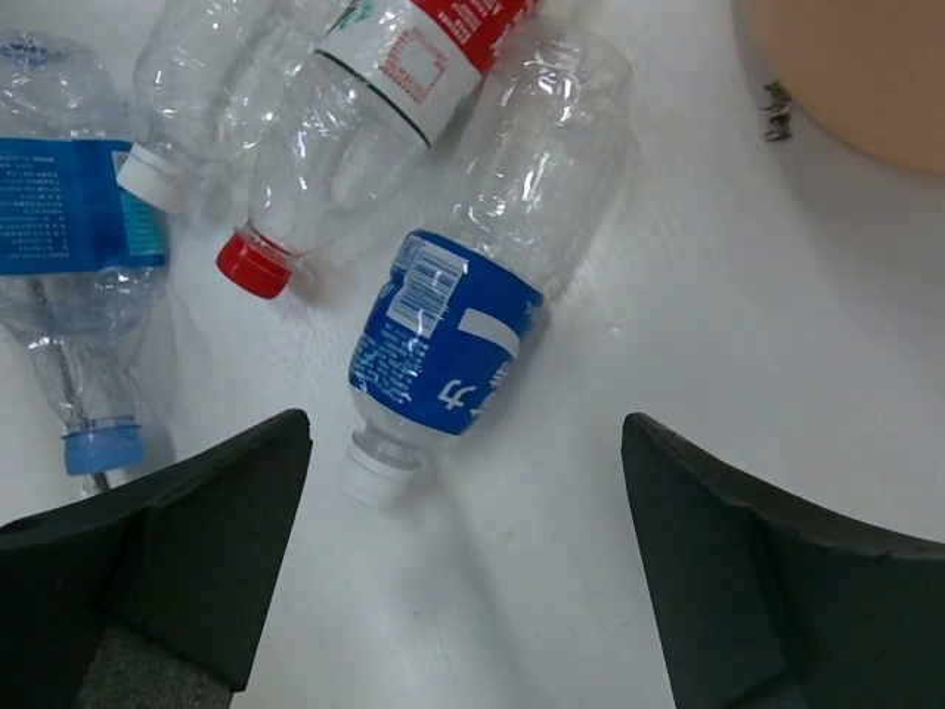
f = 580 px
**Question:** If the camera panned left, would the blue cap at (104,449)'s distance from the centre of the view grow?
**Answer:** no

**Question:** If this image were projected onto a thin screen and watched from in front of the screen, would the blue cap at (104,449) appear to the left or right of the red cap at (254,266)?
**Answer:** left

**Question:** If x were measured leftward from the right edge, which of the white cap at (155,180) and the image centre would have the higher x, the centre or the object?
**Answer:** the object

